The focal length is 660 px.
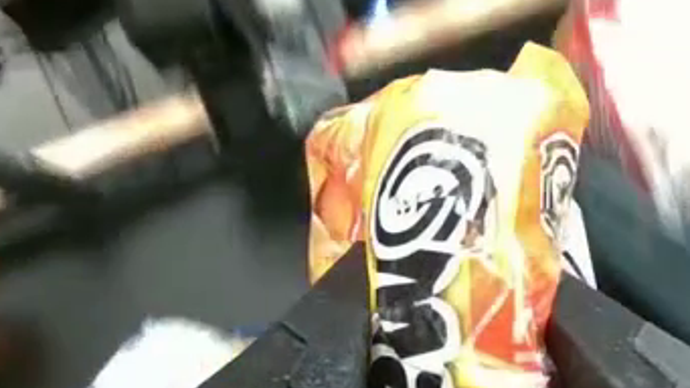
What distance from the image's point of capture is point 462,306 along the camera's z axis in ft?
0.259

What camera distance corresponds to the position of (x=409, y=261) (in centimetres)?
8.2

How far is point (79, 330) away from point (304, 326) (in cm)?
39.5

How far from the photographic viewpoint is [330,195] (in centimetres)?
11.9

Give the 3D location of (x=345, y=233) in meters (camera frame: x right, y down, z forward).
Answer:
(0.000, 0.006, 0.112)

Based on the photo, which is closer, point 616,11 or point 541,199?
point 541,199

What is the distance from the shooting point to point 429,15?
0.613 meters

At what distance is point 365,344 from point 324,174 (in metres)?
0.051

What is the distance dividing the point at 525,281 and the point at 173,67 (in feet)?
1.456

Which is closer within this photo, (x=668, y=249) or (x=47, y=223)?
(x=668, y=249)

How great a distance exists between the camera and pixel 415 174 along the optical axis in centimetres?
8.7

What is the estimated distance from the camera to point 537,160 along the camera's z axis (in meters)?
0.086

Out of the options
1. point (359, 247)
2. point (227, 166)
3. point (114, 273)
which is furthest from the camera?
point (227, 166)

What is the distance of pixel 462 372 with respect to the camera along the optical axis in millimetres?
78

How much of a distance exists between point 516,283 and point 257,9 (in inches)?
17.77

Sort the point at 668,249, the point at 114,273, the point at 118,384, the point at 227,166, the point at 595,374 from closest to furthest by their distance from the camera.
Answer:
the point at 595,374, the point at 668,249, the point at 118,384, the point at 114,273, the point at 227,166

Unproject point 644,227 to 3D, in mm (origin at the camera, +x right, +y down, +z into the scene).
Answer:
(122, 14, 261)

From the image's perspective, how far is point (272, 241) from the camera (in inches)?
17.29

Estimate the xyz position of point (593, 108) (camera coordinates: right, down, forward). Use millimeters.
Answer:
(111, -38, 286)

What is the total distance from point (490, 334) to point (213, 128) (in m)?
0.475

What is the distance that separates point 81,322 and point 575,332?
417 millimetres

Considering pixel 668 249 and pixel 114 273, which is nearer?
pixel 668 249

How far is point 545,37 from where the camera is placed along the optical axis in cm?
51.9
